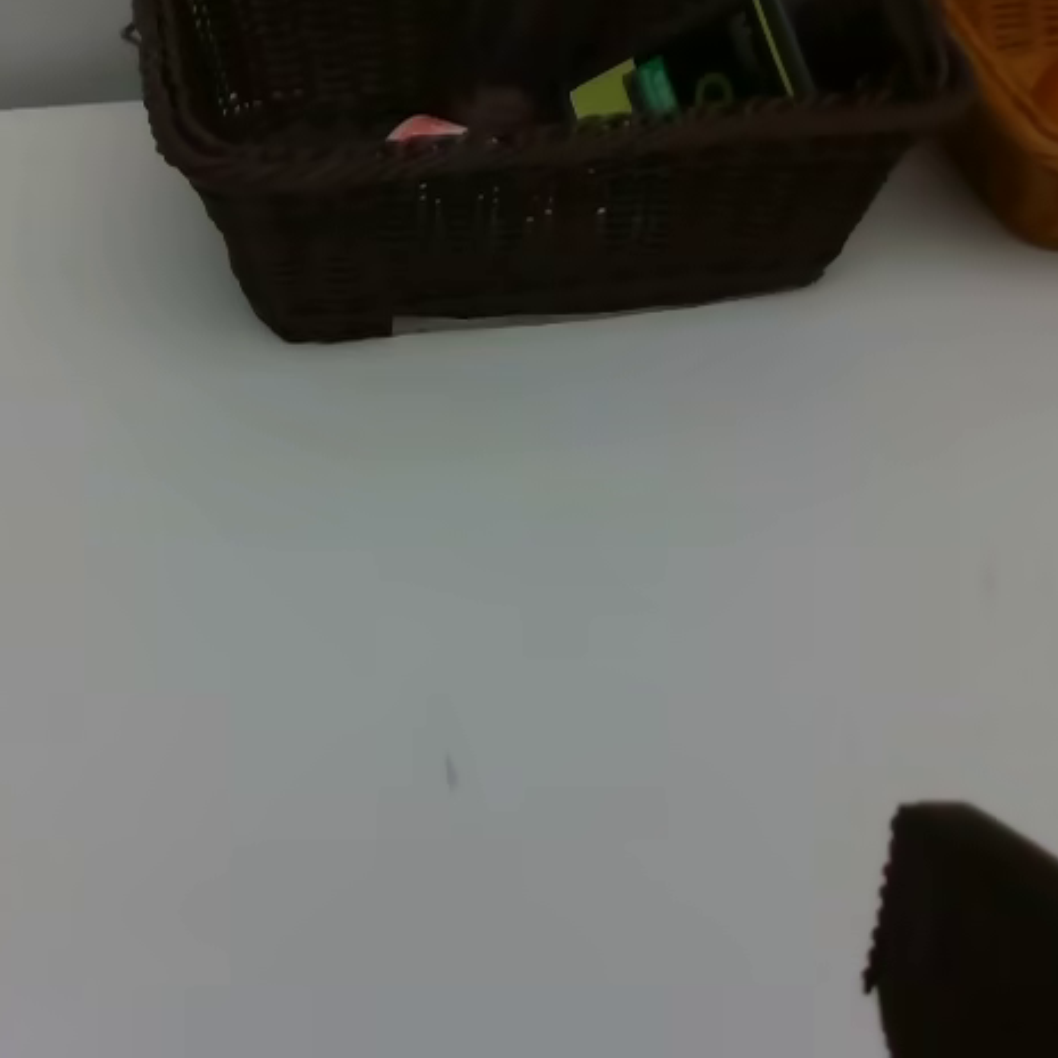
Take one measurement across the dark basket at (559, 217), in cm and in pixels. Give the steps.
Real size ≈ 26.6 cm
Edge pixels: (160, 152), (904, 152)
Size in the image = 904 − 160 = 744 px
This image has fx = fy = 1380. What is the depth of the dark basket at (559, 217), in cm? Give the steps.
Depth = focal length × real size / size in the image = 1380 × 26.6 / 744 = 49.3 cm
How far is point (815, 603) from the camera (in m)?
0.463
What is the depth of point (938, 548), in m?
0.479
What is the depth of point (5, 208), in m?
0.599
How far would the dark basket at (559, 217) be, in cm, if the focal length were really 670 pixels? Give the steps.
Depth = focal length × real size / size in the image = 670 × 26.6 / 744 = 24.0 cm
